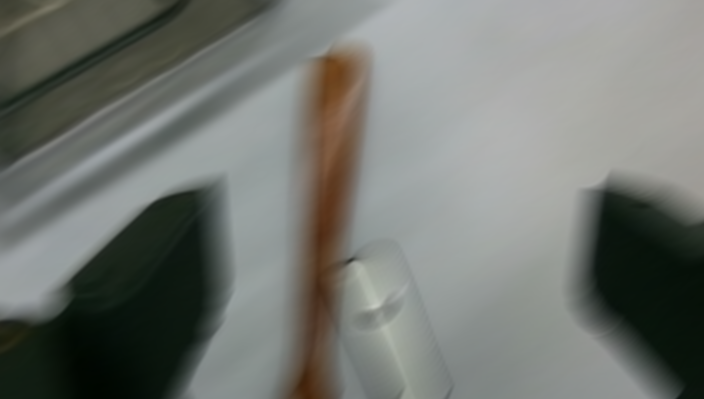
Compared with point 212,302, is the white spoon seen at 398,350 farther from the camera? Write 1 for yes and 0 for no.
1
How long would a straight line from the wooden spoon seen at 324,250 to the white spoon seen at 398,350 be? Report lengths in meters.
0.040
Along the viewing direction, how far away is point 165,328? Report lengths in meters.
0.077
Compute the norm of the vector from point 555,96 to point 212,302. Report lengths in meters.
0.143
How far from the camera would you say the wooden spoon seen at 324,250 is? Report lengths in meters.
0.167
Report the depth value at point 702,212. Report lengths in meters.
0.182
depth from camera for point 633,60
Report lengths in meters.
0.186
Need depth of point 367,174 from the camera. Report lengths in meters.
0.176
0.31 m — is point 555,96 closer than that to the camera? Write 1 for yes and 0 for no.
1
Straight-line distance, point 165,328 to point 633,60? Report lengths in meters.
0.185
